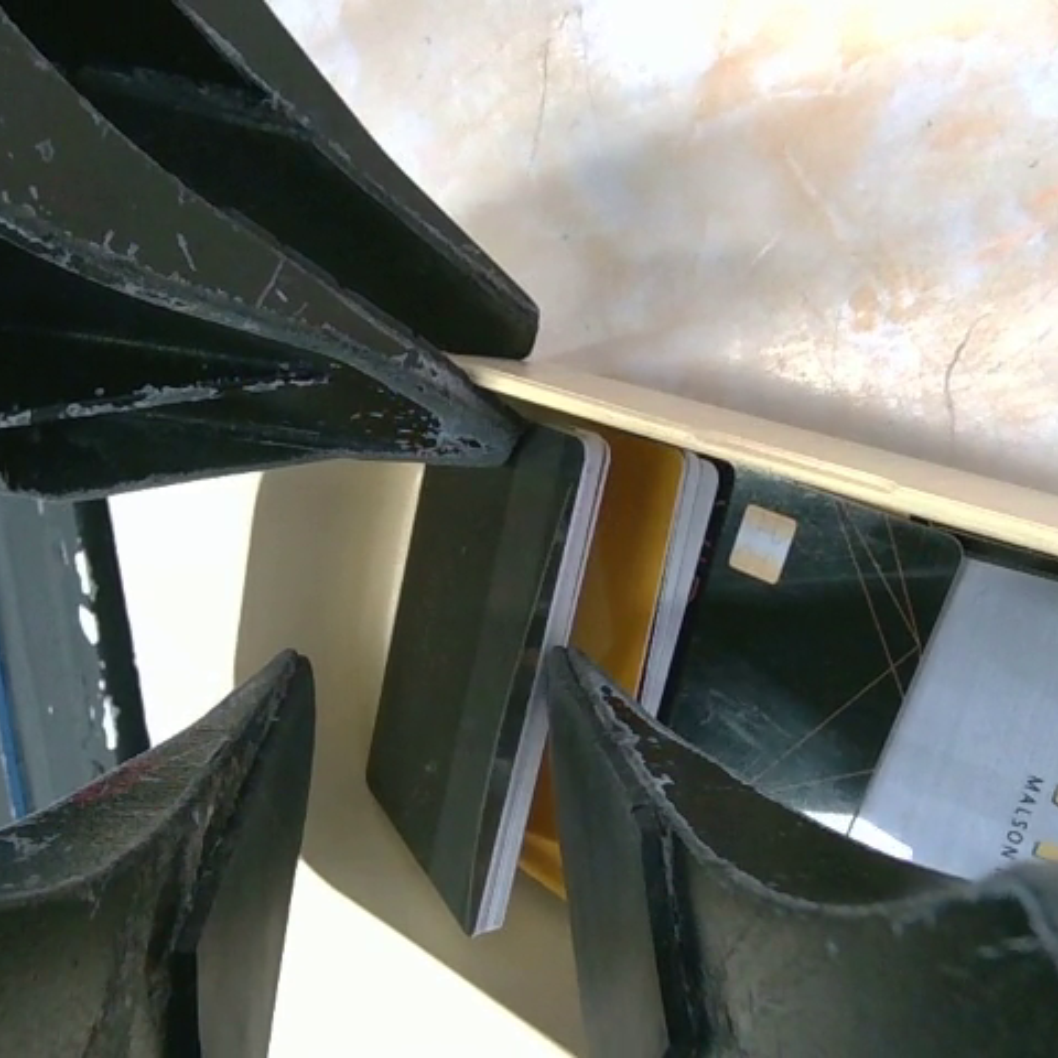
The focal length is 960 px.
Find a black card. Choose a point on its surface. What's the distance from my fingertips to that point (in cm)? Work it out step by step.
Where the fingertips would meet: pixel (429, 667), depth ~ 14.9 cm
Black card: pixel (827, 578), depth ~ 14.6 cm
Ahead = object depth - fingertip depth = 14.6 - 14.9 = -0.3 cm
Right of the fingertips ~ 6.1 cm
Down from the fingertips ~ -1.4 cm
Straight-line distance = sqrt(ahead**2 + right**2 + down**2) = sqrt((-0.3)**2 + 6.1**2 + (-1.4)**2) = 6.3 cm
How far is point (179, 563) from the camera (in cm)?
26.7
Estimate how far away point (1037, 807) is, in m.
0.133
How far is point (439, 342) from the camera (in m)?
0.167
